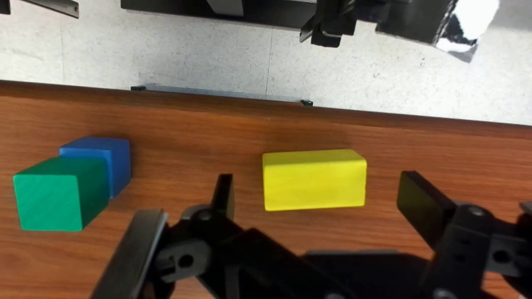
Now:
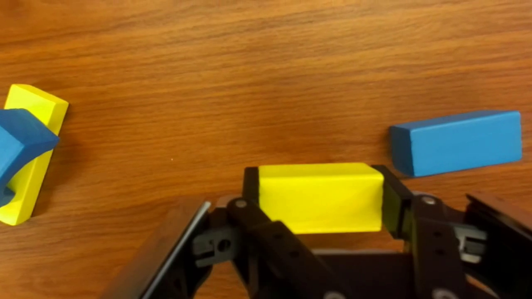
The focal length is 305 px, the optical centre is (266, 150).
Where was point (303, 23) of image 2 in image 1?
out of view
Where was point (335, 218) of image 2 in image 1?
out of view
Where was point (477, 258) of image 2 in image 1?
on the gripper
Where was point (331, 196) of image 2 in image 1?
out of view
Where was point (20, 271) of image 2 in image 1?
out of view
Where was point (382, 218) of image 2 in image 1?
on the gripper
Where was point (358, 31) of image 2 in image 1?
out of view
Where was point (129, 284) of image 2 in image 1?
on the gripper
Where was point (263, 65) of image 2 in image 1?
out of view
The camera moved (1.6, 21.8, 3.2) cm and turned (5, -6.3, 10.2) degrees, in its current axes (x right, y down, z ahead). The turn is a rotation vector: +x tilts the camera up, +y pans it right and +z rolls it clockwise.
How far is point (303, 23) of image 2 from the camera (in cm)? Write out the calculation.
Match in image 1: out of view, so can't triangulate
Depth ≈ 18.8 cm
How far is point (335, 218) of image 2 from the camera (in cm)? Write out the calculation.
Match in image 1: out of view, so can't triangulate
Depth ≈ 14.8 cm
